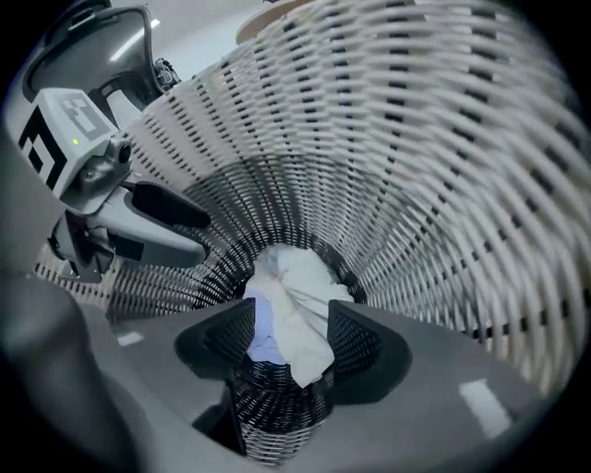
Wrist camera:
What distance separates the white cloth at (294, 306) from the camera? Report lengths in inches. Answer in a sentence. Looking through the camera, the white cloth at (294, 306) is about 9.6 in away.
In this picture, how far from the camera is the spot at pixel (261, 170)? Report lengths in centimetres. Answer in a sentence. Seen from the camera, the spot at pixel (261, 170) lies at a depth of 19.4 cm.
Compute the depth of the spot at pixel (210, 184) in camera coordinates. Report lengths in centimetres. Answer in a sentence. Looking through the camera, the spot at pixel (210, 184) is about 19.3 cm away.
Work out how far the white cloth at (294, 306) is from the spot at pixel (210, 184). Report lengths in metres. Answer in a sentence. The direct distance between the white cloth at (294, 306) and the spot at pixel (210, 184) works out to 0.257 m.
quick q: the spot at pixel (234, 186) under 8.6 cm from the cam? no
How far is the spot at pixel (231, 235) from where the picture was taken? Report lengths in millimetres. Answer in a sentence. Relative to the camera, the spot at pixel (231, 235) sits at a depth of 270 mm.
